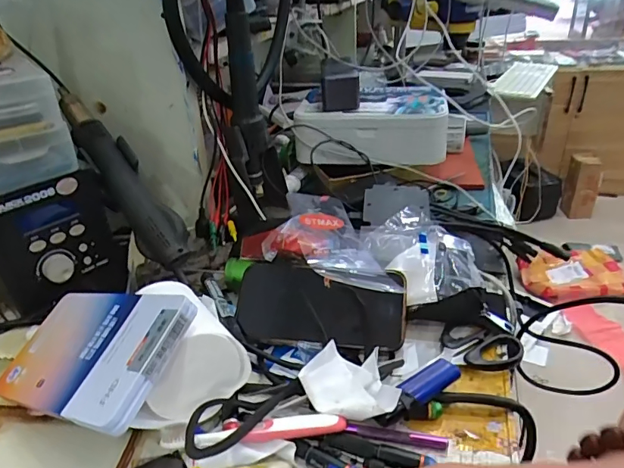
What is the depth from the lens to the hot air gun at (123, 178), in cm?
50.1
